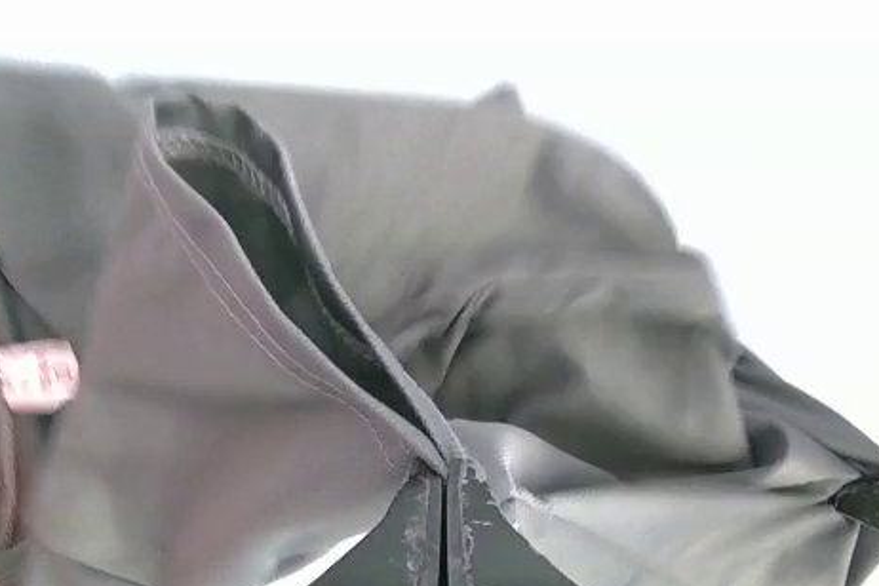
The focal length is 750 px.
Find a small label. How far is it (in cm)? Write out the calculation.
Position in the image: (35, 377)
Endpoints: (37, 341), (37, 413)
Apparent size = 413 - 341 = 72 px
Physical size ≈ 3.0 cm
Distance = focal length * physical size / apparent size = 750 * 3.0 / 72 = 31.2 cm
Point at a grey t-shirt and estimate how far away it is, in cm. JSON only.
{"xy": [410, 288], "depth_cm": 35.0}
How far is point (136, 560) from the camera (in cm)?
28.4
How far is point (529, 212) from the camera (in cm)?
36.9
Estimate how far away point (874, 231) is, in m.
0.473
